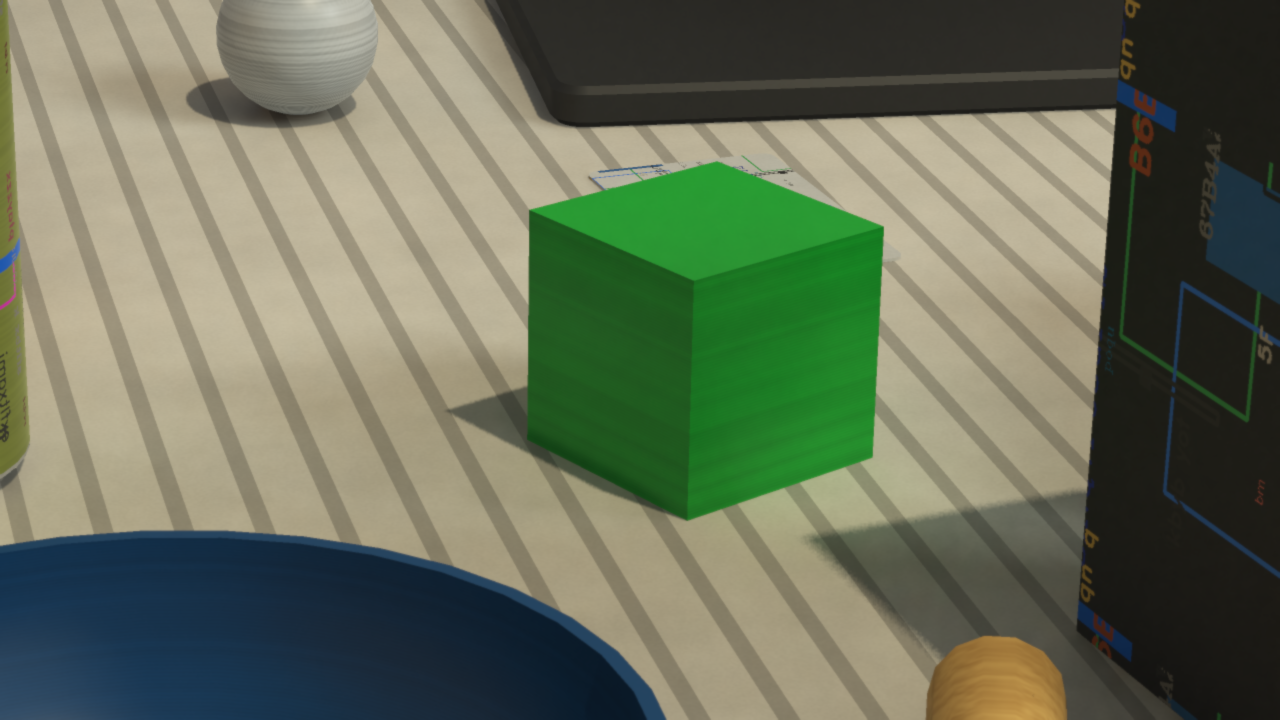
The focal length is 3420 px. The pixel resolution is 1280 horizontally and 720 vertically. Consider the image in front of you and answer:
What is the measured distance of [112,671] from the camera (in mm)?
590

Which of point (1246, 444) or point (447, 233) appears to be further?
point (447, 233)

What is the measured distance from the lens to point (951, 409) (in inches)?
30.45

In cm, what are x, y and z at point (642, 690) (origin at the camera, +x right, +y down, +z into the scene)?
(0.0, 5.2, 54.2)

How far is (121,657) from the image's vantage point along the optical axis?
59.1 cm

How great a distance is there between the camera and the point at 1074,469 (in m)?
0.744

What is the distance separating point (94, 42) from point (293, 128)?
10.2 cm

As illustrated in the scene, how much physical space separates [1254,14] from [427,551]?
212 mm

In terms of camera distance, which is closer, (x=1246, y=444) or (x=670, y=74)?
(x=1246, y=444)

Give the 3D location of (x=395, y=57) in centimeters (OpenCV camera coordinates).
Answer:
(-7.2, -9.0, 101.4)

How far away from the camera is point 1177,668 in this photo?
2.086ft

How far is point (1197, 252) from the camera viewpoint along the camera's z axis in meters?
0.610

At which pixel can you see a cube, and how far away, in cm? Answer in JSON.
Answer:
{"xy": [703, 336], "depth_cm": 70.1}

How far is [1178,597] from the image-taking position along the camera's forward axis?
0.632m

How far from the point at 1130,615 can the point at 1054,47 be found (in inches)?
14.73

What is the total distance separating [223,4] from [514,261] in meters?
0.145

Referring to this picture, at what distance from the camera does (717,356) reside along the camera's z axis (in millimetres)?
706

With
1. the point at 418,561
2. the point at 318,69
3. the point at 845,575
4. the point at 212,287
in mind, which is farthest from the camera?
the point at 318,69
